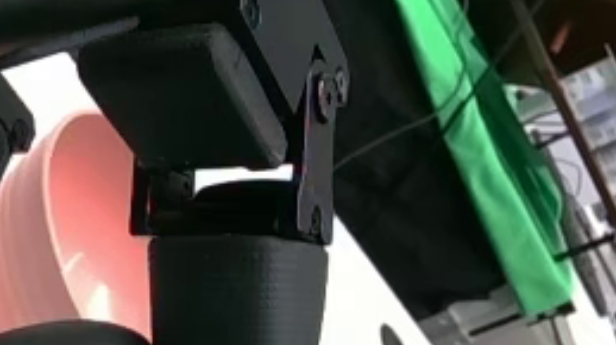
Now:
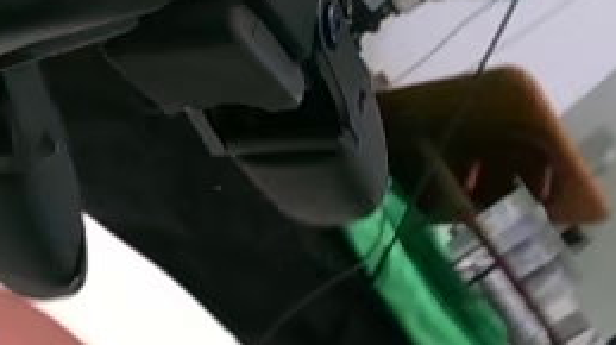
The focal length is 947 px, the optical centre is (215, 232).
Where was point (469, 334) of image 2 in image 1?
[528, 199]
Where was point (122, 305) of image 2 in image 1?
hidden
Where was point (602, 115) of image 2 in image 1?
out of view
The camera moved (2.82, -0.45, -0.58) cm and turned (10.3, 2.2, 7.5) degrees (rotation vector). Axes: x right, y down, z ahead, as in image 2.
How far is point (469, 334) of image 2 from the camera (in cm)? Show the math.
In image 1: (528, 199)
Lens distortion: small
Corrected for the turn = (528, 199) rotated by (-10.3, -2.2, -7.5) degrees = (494, 331)
Disparity in x = 494 - 469 = 25 px
Pixels from centre = 494 - 215 = 279 px
Depth = (focal length × move right - pixels from centre × move ahead) / disparity = (947 × 2.82 - 279 × (-0.58)) / 25 = (2670.54 - (-161.82)) / 25 = 2832.36 / 25 = 113.3 cm
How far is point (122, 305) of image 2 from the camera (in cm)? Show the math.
In image 1: hidden, so can't triangulate
Depth ≈ 58.0 cm
